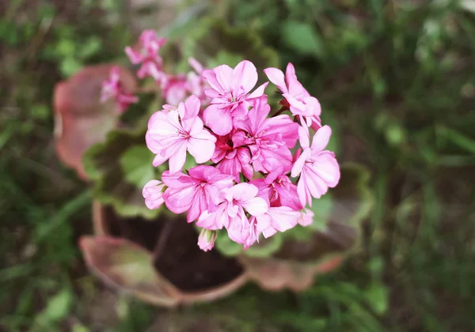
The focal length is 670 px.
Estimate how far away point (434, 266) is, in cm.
55.9
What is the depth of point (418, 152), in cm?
57.3
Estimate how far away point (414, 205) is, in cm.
59.2
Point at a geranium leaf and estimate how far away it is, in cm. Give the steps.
Location: (85, 113)
Endpoints: (64, 163), (105, 64)
Size in pixels = √((105 - 64)² + (163 - 64)²) = 107 px
Actual size ≈ 7.9 cm
Distance from the camera = focal length · actual size / size in pixels = 670 · 7.9 / 107 = 49.5 cm
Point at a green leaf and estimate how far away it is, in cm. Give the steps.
Location: (125, 267)
Endpoints: (81, 238), (174, 299)
Size in pixels = √((174 - 81)² + (299 - 238)²) = 111 px
Actual size ≈ 8.1 cm
Distance from the camera = focal length · actual size / size in pixels = 670 · 8.1 / 111 = 48.9 cm
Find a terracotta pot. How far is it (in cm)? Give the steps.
Location: (157, 260)
Endpoints: (81, 238), (241, 285)
Size in pixels = √((241 - 81)² + (285 - 238)²) = 167 px
Actual size ≈ 12.2 cm
Distance from the camera = focal length · actual size / size in pixels = 670 · 12.2 / 167 = 48.9 cm
